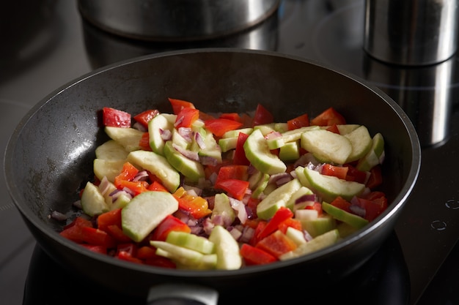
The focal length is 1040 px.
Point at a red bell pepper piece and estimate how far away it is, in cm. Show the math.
Location: (276, 243)
Edges: (256, 244), (296, 245)
Span in pixels = √((296 − 256)² + (245 − 244)²) = 40 px
Physical span ≈ 2.6 cm
Distance = focal length × physical span / span in pixels = 1040 × 2.6 / 40 = 67.6 cm
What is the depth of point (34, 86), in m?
0.92
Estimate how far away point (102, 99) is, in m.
0.82
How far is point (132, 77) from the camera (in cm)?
82.4
